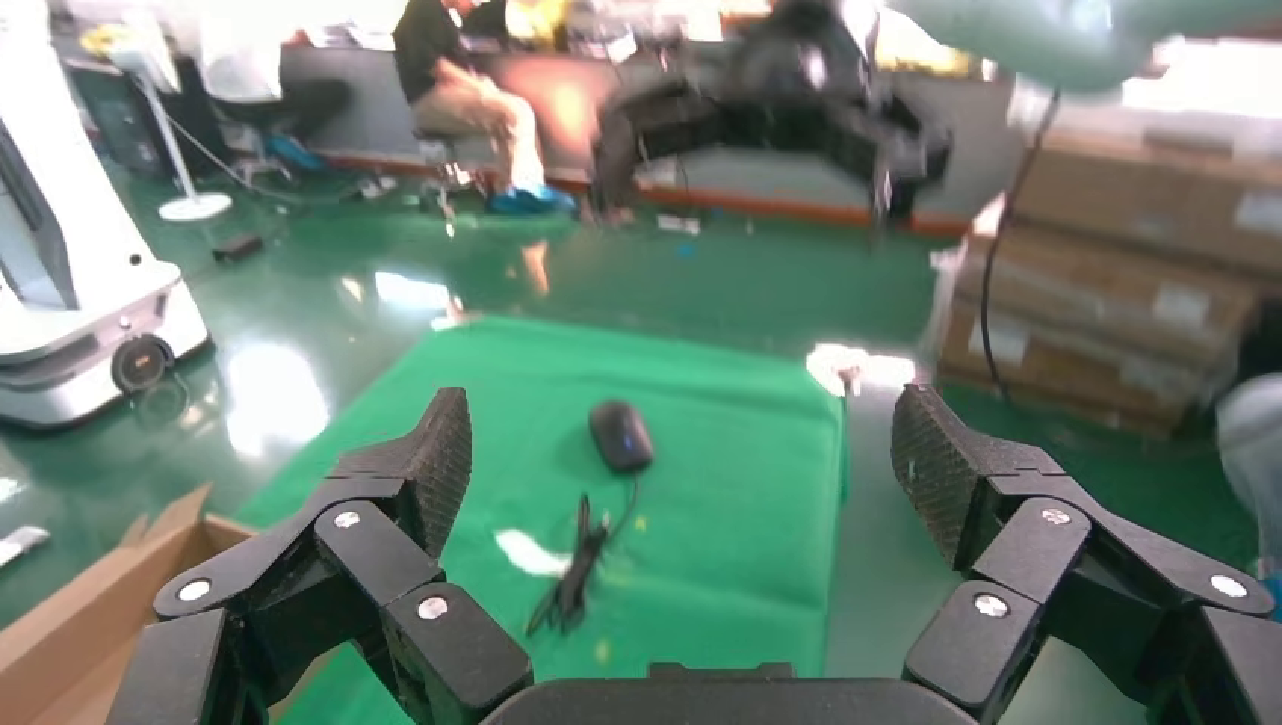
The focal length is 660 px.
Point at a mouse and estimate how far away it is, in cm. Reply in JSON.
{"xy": [616, 422], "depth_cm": 68.5}
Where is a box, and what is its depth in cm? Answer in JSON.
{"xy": [1186, 203], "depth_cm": 141.7}
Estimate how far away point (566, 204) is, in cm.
307.6
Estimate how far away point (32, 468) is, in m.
1.66
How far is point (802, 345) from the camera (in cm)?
213.2
